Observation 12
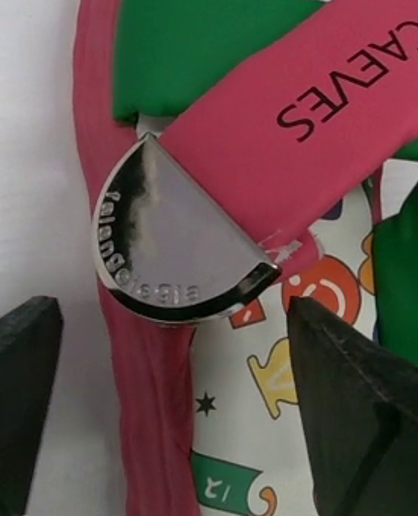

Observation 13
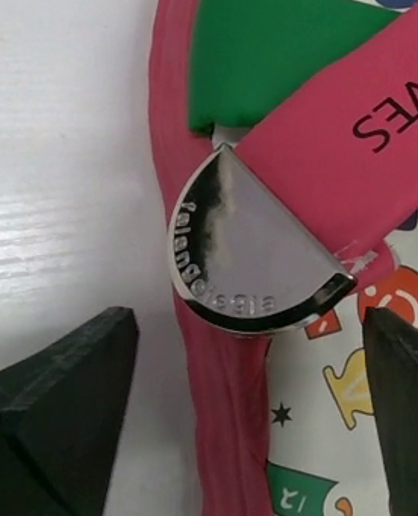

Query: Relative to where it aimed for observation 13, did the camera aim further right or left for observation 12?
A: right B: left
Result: A
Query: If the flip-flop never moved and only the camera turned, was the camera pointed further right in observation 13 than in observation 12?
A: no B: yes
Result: A
